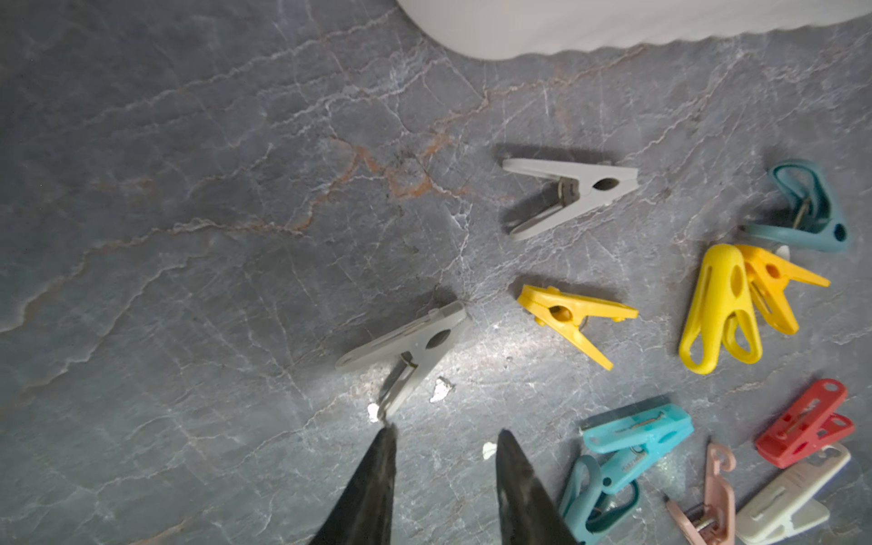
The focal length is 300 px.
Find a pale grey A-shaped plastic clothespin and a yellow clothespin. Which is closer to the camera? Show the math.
Pale grey A-shaped plastic clothespin: at (592, 186), depth ≈ 11.9 cm
Yellow clothespin: at (773, 271), depth ≈ 14.6 cm
Comparison: 11.9 < 14.6
Answer: pale grey A-shaped plastic clothespin
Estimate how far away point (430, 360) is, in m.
0.128
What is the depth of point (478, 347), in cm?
13.6
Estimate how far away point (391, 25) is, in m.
0.107
